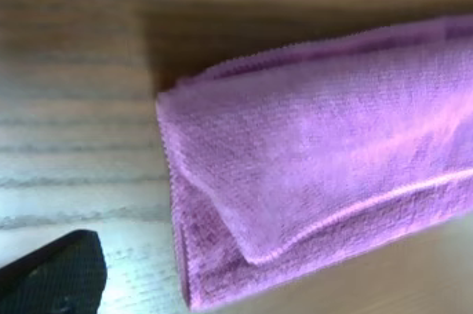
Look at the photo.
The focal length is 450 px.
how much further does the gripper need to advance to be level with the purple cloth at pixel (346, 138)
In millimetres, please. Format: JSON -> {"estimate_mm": 84}
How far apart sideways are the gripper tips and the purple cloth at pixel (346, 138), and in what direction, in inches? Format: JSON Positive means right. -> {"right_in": 0.7}
